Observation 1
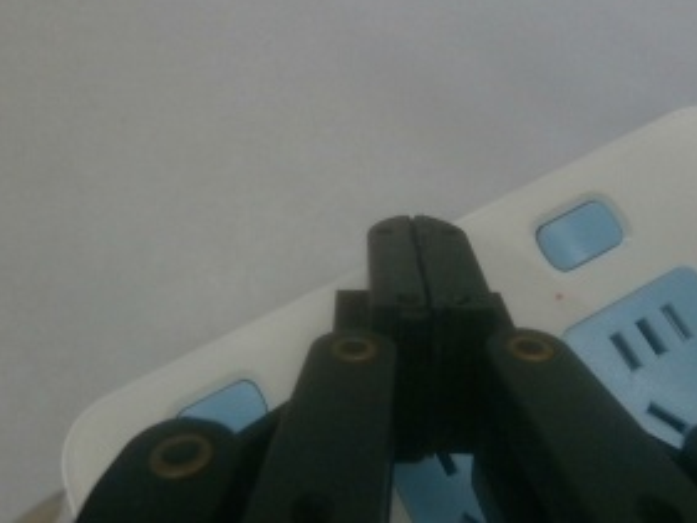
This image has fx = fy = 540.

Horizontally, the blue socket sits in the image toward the right.
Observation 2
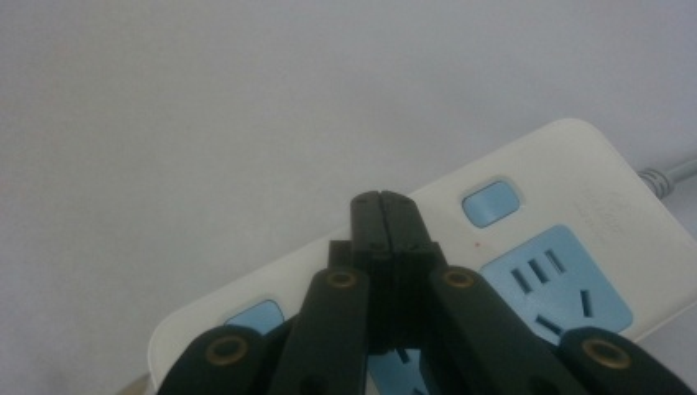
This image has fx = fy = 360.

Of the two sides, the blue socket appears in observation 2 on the right.
